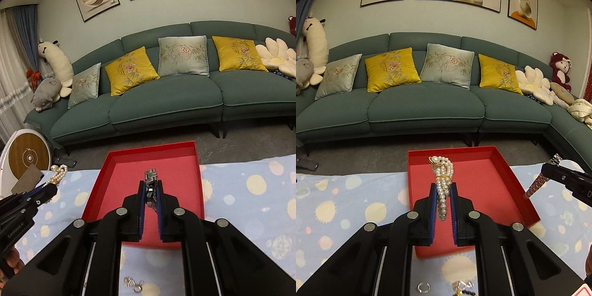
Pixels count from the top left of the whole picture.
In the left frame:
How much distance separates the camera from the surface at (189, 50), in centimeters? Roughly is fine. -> Its depth is about 85 cm.
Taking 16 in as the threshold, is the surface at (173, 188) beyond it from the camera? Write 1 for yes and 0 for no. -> 0
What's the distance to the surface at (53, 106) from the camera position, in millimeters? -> Approximately 1138 mm.
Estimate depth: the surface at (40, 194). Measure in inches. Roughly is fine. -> Roughly 5 in.
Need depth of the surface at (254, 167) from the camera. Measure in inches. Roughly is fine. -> Around 10 in.
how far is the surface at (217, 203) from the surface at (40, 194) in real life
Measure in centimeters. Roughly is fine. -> That's roughly 30 cm.
